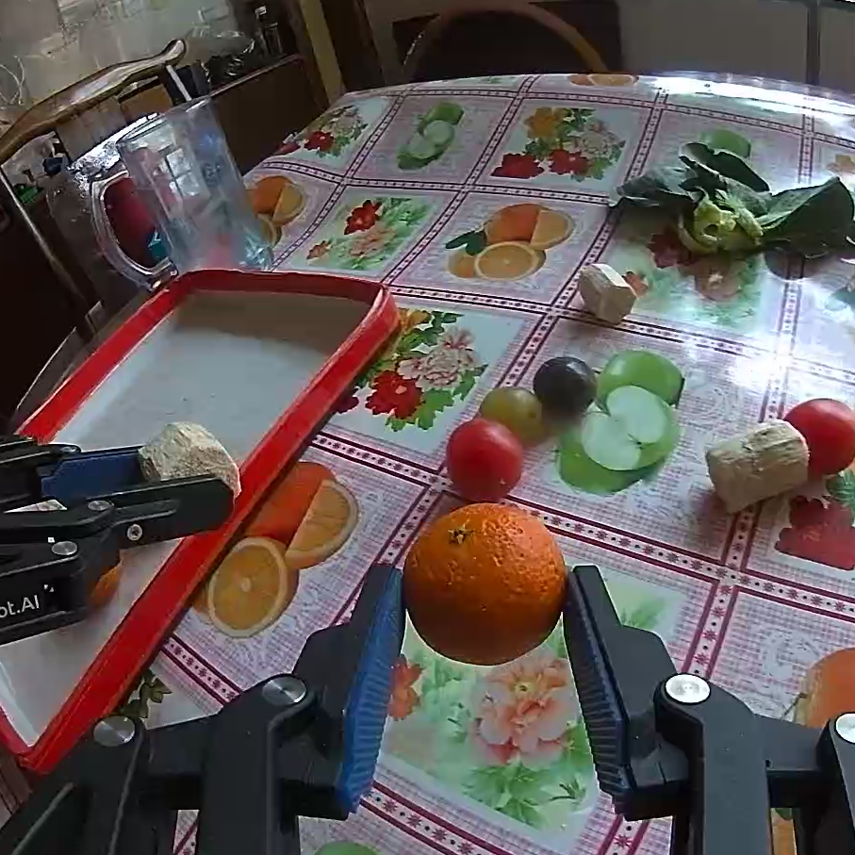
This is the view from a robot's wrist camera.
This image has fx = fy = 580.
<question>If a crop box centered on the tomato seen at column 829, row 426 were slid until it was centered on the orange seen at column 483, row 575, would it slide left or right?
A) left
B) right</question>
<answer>A</answer>
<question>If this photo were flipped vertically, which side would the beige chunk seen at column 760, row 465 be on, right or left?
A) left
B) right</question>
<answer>B</answer>
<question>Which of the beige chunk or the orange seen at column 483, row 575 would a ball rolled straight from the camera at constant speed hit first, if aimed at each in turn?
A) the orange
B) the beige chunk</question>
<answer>A</answer>
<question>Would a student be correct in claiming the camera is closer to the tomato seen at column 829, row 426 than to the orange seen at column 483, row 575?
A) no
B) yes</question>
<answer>A</answer>
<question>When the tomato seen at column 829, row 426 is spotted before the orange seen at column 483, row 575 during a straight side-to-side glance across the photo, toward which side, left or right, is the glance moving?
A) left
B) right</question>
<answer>A</answer>
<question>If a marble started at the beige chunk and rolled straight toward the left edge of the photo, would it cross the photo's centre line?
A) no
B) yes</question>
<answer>B</answer>
